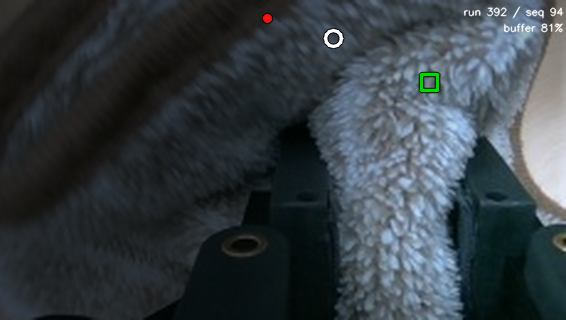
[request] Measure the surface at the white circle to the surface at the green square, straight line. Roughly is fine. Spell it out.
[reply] Two centimetres
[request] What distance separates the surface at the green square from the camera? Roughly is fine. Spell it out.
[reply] Nine centimetres
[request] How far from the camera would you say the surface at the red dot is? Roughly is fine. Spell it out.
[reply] Nine centimetres
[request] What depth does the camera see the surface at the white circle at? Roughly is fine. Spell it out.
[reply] Nine centimetres
